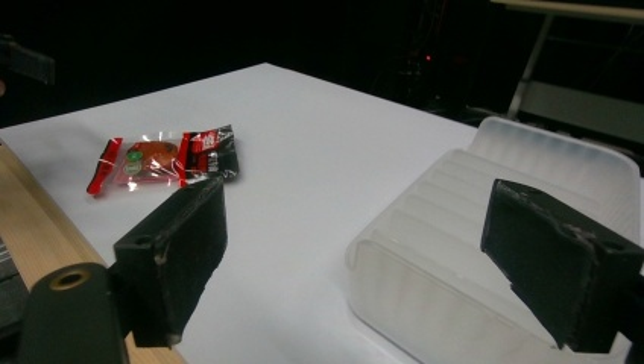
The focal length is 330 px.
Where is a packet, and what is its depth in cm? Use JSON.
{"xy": [169, 158], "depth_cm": 38.1}
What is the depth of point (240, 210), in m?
0.343
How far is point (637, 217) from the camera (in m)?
0.210
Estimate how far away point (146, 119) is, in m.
0.511
